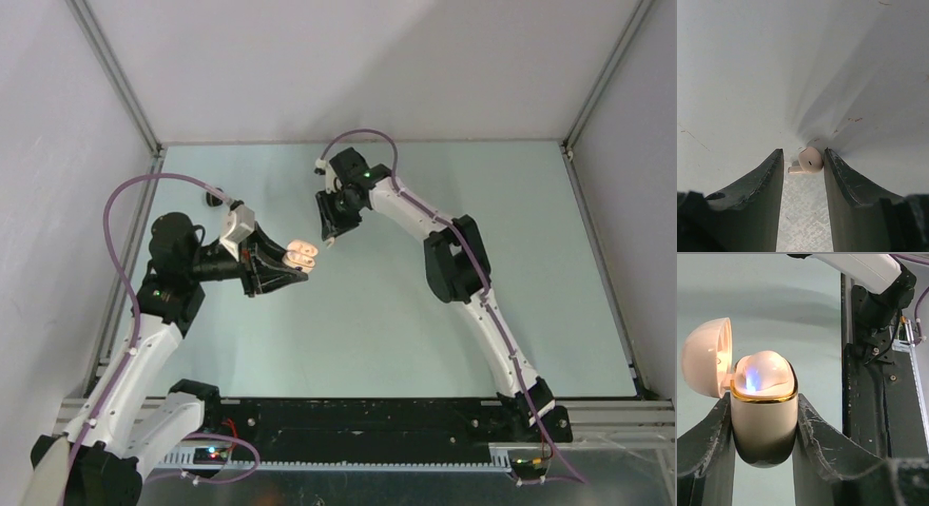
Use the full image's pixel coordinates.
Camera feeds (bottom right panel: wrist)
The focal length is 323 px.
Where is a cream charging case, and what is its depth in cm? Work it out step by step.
Pixel: (764, 423)
Endpoints: (701, 324), (792, 447)
Apparent size = sqrt((792 - 701)^2 + (447 - 324)^2) = 153 px
True size ≈ 5.0 cm
Depth = focal length * true size / apparent size = 323 * 5.0 / 153 = 10.6 cm
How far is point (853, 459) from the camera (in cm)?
7.6
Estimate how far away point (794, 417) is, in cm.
10.3
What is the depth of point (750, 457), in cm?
10.5
